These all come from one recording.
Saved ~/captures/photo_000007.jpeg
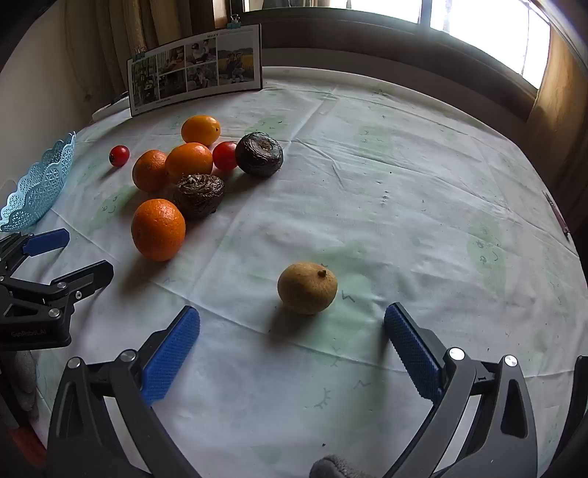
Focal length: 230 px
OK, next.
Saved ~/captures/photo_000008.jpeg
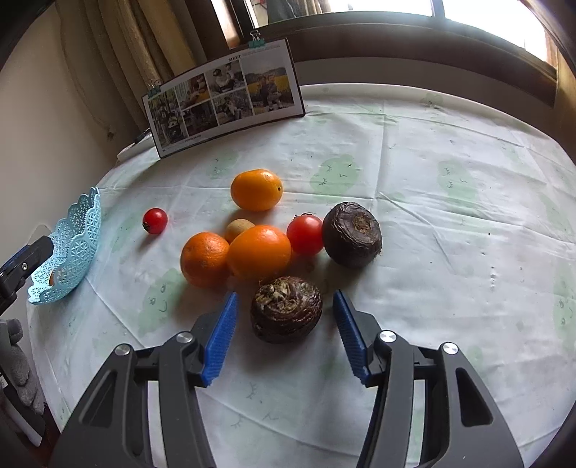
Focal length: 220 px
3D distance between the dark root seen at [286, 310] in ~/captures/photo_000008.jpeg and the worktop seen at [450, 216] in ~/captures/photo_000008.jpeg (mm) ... 142
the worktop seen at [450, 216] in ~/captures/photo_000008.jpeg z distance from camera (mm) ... 138
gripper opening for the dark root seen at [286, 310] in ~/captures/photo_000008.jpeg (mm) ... 38
